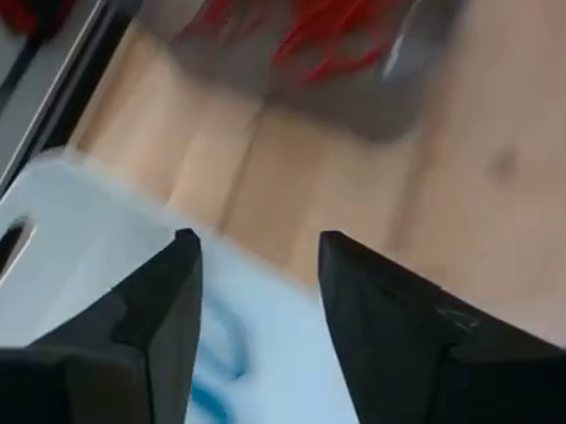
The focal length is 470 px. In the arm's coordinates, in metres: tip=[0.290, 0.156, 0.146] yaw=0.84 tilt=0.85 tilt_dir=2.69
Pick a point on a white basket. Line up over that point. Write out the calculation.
White basket: pixel (42, 281)
Where the gripper would land: (328, 330)
Offset right in the picture ≈ -0.158 m
Offset up in the picture ≈ 0.030 m
Picture right, in the arm's axes = (cos(yaw), sin(yaw)) = (cos(0.84), sin(0.84)) = (0.667, 0.745)
Picture up, in the arm's axes = (-sin(yaw), cos(yaw)) = (-0.745, 0.667)
Move = offset right * picture right + offset up * picture up = -0.158 * (0.667, 0.745) + 0.030 * (-0.745, 0.667) = (-0.128, -0.098) m
Goal = tip + move = (0.290, 0.156) + (-0.128, -0.098) = (0.162, 0.058) m
Length of the move = sqrt((-0.128)^2 + (-0.098)^2) = 0.161 m
Lined up before the move (within 0.02 m)? 0.161 >= 0.02, so no
